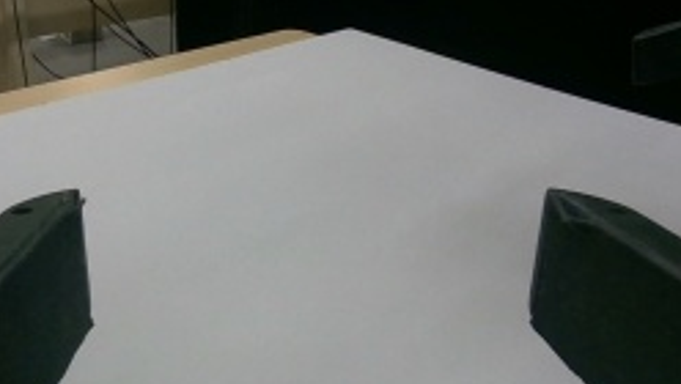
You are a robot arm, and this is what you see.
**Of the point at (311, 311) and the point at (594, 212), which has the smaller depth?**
point at (594, 212)

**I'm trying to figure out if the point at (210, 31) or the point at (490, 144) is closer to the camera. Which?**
point at (490, 144)

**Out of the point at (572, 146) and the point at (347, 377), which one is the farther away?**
point at (572, 146)

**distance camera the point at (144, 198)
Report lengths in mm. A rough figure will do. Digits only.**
355

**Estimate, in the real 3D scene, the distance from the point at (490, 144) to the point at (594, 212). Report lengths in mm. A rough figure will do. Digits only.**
395

